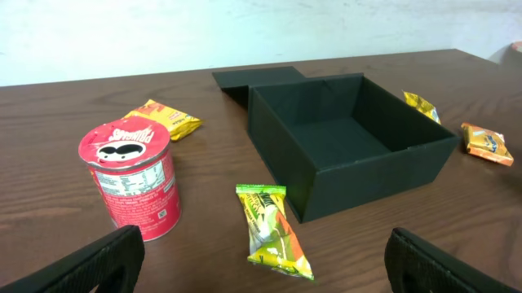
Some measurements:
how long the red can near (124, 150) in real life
11.9 centimeters
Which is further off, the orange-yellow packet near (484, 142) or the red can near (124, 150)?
the orange-yellow packet
